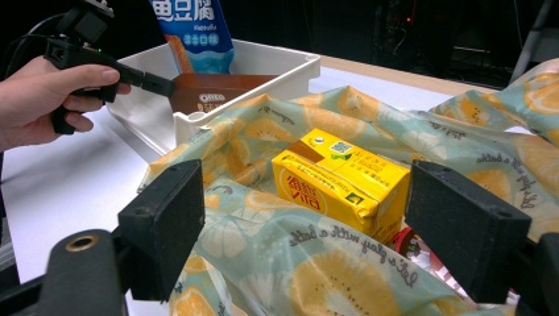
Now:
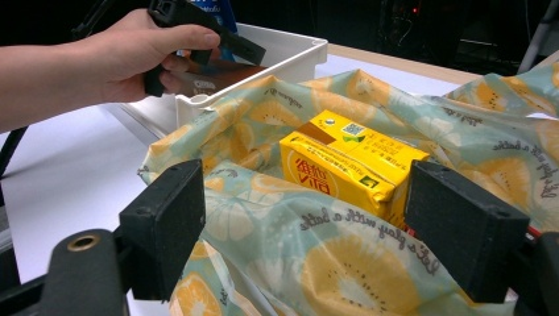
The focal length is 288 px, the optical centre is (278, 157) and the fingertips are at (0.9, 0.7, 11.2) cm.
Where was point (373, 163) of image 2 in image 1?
[359, 181]
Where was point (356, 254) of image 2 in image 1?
[341, 268]
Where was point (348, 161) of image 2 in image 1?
[335, 178]
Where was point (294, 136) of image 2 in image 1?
[285, 154]
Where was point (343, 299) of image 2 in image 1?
[328, 311]
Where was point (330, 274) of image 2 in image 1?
[317, 287]
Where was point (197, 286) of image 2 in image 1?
[195, 299]
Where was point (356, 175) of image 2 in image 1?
[342, 192]
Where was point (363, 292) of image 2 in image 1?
[348, 304]
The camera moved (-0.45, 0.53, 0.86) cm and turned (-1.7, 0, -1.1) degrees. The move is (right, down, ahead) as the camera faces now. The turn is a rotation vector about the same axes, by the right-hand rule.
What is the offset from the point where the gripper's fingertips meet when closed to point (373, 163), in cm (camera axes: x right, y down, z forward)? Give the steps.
Same point in image 1: (359, 181)
Lens distortion: small
With the camera's turn undone = (359, 181) rotated by (1.7, 0, 1.1) degrees = (358, 174)
Shift in x = 358 - 373 = -15 px
Pixels from centre = 358 - 278 = 80 px
Depth = (focal length · move right - pixels from centre · move ahead) / shift = (288 · (-0.45) - 80 · 0.86) / (-15) = (-129.6 - 68.8) / (-15) = -198.4 / (-15) = 13.2 cm
Right of the camera = (x - centre x) · depth / focal length = (373 - 278) · 13.2 / 288 = 4.4 cm
Down from the camera = (y - centre y) · depth / focal length = (163 - 157) · 13.2 / 288 = 0.3 cm
Offset = (right, down, depth) - fingertips = (4.4, 0.3, 13.2) - (0.9, 0.7, 11.2) = (3.5, -0.4, 2.0) cm
If I closed now, would that point be between the fingertips? no
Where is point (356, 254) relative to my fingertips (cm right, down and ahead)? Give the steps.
Same point in image 1: (341, 268)
Lens distortion: small
With the camera's turn undone = (341, 268) rotated by (1.7, 0, 1.1) degrees = (338, 259)
Shift in x = 338 - 356 = -18 px
Pixels from centre = 338 - 278 = 60 px
Depth = (focal length · move right - pixels from centre · move ahead) / shift = (288 · (-0.45) - 60 · 0.86) / (-18) = (-129.6 - 51.6) / (-18) = -181.2 / (-18) = 10.1 cm
Right of the camera = (x - centre x) · depth / focal length = (356 - 278) · 10.1 / 288 = 2.7 cm
Down from the camera = (y - centre y) · depth / focal length = (254 - 157) · 10.1 / 288 = 3.4 cm
Offset = (right, down, depth) - fingertips = (2.7, 3.4, 10.1) - (0.9, 0.7, 11.2) = (1.8, 2.7, -1.1) cm
If I closed now, would that point be between the fingertips? no
